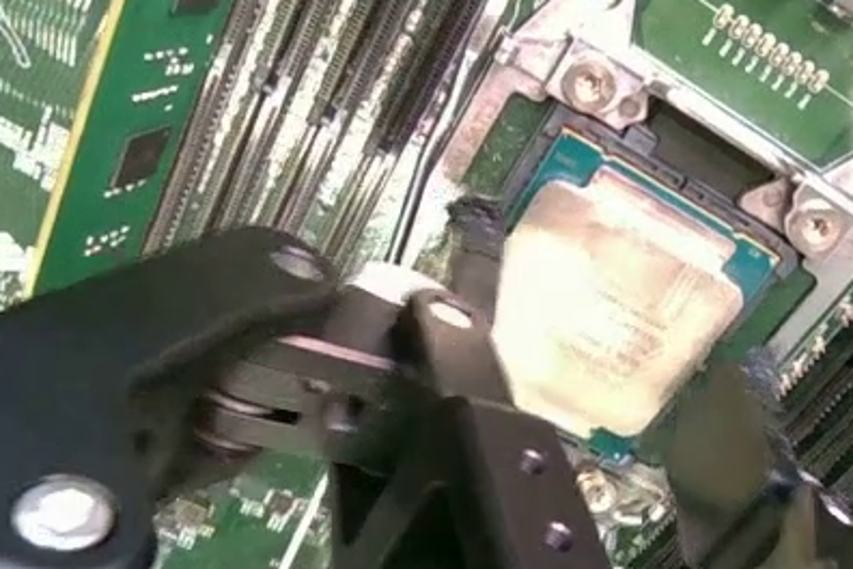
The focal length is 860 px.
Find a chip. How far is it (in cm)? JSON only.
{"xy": [138, 162], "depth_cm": 13.3}
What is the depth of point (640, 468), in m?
0.180
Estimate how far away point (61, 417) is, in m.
0.066
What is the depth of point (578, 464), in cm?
17.6
